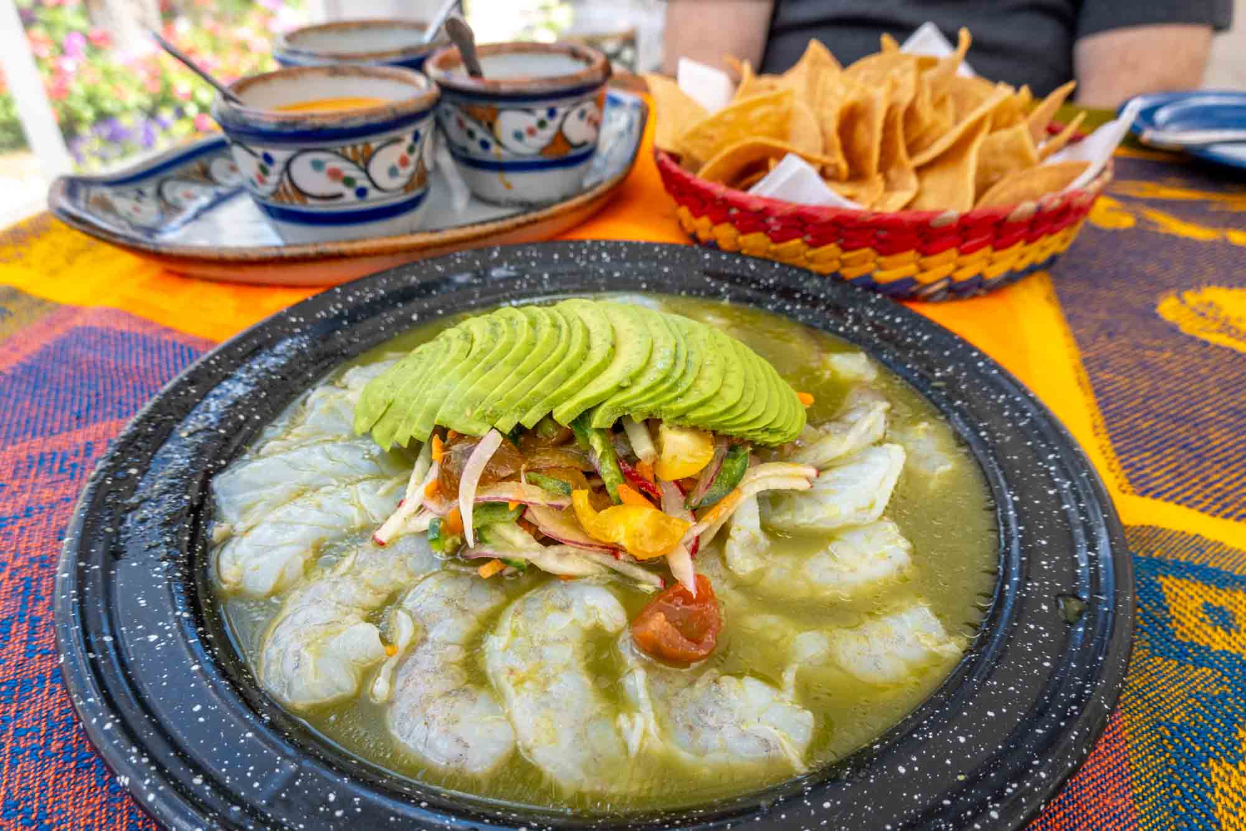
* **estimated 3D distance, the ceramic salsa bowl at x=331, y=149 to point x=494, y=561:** 203 mm
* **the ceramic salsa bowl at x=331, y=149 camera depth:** 389 mm
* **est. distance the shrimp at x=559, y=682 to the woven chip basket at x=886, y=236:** 227 mm
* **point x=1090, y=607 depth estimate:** 257 mm
